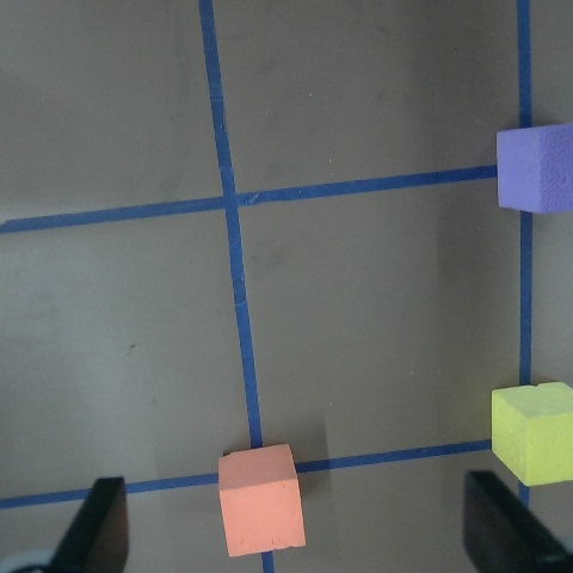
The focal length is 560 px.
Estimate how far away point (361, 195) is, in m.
0.440
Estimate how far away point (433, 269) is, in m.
0.456
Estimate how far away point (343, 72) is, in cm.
41.9
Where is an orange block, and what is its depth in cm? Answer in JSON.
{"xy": [260, 496], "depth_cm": 42.6}
